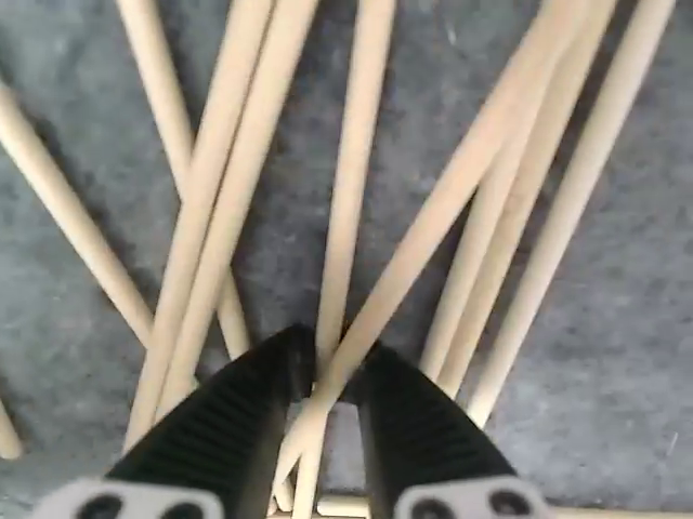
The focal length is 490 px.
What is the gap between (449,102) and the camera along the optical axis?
0.08 meters

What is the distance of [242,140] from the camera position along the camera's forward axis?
0.08 meters

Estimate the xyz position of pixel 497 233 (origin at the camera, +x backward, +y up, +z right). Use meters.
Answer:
(-0.089, 0.005, 0.026)

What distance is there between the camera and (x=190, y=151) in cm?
8.4

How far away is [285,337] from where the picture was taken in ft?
0.35

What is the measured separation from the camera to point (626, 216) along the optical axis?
0.09m

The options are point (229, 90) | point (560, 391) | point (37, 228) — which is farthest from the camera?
point (560, 391)

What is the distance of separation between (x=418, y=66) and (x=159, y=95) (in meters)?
0.04

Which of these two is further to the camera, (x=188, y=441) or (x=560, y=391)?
(x=560, y=391)

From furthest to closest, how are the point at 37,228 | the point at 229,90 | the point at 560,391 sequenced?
the point at 560,391, the point at 37,228, the point at 229,90

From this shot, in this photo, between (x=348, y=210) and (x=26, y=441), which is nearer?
(x=348, y=210)

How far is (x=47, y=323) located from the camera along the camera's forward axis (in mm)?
110

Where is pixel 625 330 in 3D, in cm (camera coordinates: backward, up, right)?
(-10.7, -1.5, 5.9)

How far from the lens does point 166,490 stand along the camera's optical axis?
0.07 meters

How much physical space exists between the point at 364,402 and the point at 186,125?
65 millimetres

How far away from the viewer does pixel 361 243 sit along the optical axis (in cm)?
9.6

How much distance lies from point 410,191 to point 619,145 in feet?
0.12

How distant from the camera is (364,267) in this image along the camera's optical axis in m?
0.10

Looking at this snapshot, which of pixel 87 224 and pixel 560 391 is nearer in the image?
pixel 87 224

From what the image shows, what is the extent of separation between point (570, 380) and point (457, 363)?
0.097ft

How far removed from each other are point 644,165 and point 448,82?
0.04 m

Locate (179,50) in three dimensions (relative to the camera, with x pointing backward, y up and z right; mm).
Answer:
(-77, 33, -28)

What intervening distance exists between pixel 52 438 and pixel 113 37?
110 mm
